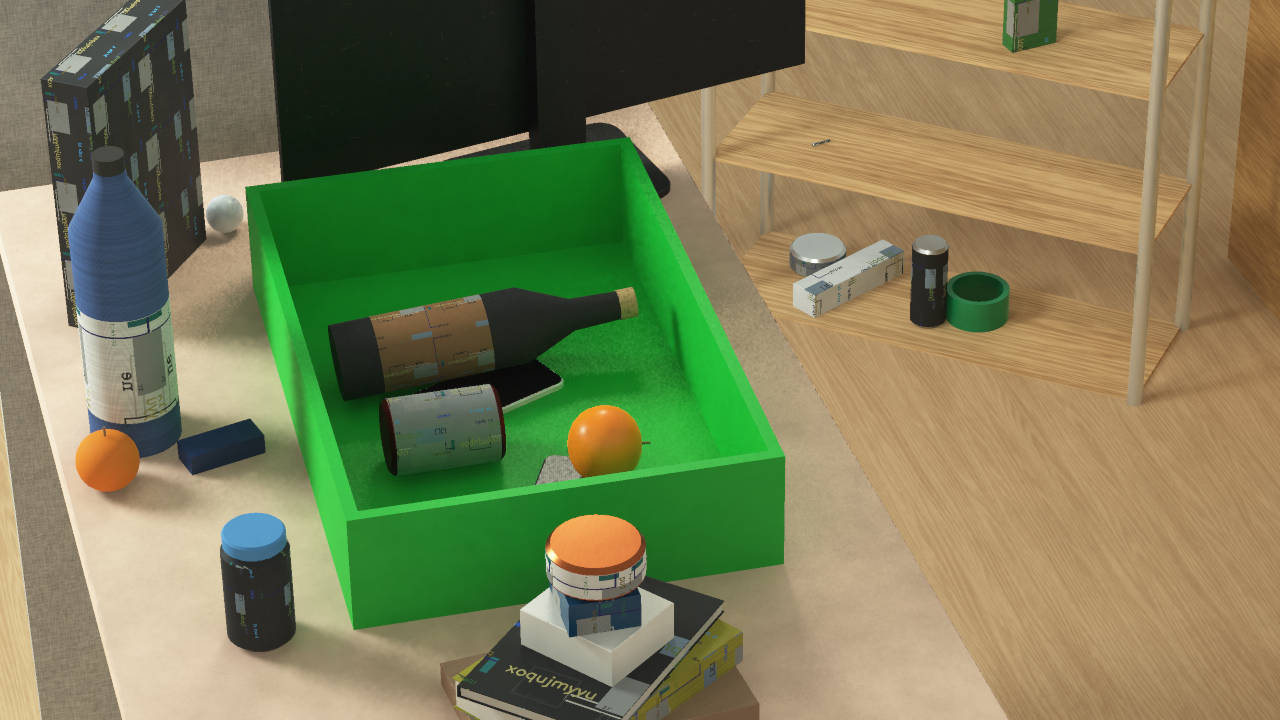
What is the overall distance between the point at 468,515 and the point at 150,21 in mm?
711

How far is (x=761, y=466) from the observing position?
3.314 metres

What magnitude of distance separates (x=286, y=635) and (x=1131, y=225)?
7.239 ft

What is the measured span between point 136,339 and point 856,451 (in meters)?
1.877

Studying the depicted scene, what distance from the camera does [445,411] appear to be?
3467mm

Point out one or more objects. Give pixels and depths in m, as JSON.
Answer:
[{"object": "can", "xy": [442, 429], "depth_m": 3.462}, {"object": "jar", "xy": [257, 582], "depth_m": 3.229}]

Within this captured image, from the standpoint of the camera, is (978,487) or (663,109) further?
(663,109)

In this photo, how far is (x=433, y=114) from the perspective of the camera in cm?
384.7

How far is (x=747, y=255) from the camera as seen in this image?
5.602 m

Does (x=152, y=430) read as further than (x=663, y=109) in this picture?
No

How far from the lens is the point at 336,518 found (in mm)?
3314

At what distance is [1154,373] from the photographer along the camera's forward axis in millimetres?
5325

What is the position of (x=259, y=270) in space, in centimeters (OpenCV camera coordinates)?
(-38.2, -9.0, 370.1)

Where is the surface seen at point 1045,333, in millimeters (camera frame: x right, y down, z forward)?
(595, -39, 5409)

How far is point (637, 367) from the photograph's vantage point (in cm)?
365.4

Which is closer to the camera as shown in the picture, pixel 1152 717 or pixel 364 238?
pixel 364 238

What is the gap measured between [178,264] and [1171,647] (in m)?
1.584

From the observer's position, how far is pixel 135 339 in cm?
346.4
